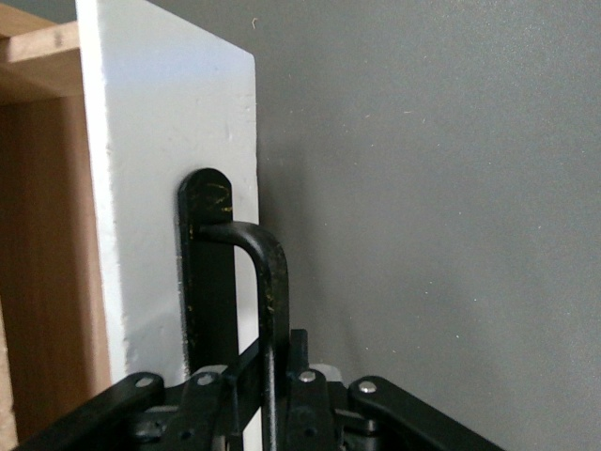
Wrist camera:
<question>Seen from the camera, which is farther off, the point at [340, 81] or the point at [33, 114]?</question>
<answer>The point at [340, 81]</answer>
<question>Give the depth of the point at [313, 205] relative to the camera. Give it in mm.</question>
<answer>Approximately 309 millimetres</answer>
<question>Does the point at [412, 369] lie beyond 200 millimetres of the camera? (Y/N)</question>
<answer>Y</answer>
<question>Depth of the point at [526, 365] from the viewer in mm?</question>
<answer>Approximately 267 millimetres</answer>
<question>Pick the farther one: the point at [179, 225] or the point at [470, 17].</question>
<answer>The point at [470, 17]</answer>
